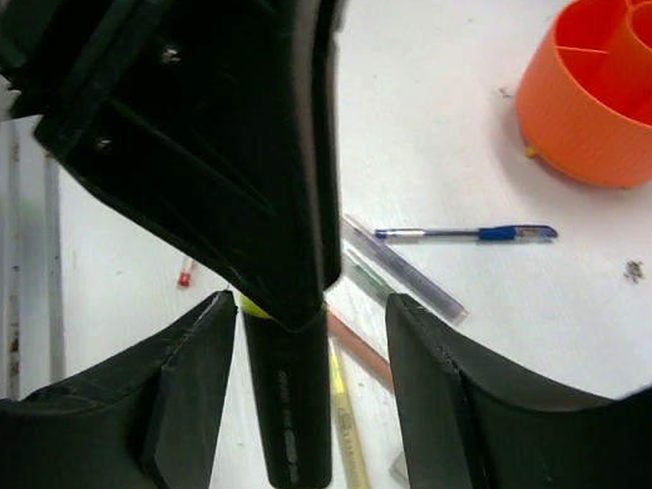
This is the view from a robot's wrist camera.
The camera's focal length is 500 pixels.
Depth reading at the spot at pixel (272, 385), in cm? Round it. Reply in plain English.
The camera is 16 centimetres from the spot at pixel (272, 385).
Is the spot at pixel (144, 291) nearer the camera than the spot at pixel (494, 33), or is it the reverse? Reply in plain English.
the spot at pixel (144, 291)
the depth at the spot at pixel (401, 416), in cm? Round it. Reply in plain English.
Its depth is about 13 centimetres.
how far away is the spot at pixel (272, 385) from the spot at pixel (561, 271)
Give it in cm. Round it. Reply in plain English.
Estimated: 31 centimetres.
